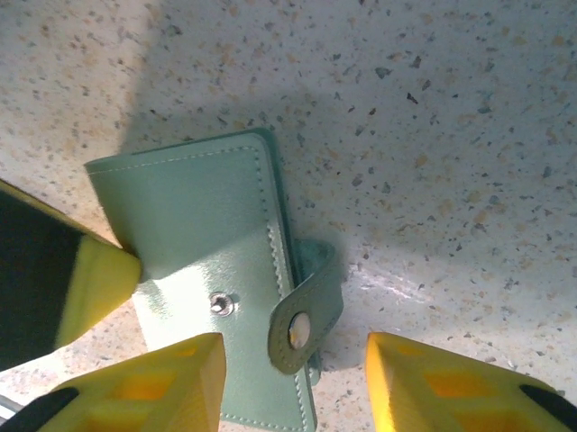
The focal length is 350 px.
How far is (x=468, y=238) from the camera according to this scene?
0.379 feet

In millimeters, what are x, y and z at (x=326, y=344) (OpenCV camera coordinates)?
(15, 50, 143)

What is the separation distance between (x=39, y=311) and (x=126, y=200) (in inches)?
1.89

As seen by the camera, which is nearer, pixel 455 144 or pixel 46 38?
pixel 455 144

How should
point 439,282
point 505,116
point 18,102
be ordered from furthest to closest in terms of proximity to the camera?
1. point 18,102
2. point 439,282
3. point 505,116

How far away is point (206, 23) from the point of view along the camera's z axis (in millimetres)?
115

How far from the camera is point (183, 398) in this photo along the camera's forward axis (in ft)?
0.201

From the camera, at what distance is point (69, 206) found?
0.154 m

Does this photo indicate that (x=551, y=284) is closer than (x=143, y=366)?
No

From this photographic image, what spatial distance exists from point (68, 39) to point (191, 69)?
0.051 meters

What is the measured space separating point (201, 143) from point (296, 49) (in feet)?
0.141

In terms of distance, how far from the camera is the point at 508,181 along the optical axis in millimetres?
107

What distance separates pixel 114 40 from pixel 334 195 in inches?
3.78

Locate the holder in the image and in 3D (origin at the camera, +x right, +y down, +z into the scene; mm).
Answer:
(198, 225), at (-33, 2, 126)

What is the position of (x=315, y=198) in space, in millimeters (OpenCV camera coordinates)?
(9, -7, 124)

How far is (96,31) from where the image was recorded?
4.94 inches

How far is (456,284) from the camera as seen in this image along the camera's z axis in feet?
0.398

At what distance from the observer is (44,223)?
0.097 m
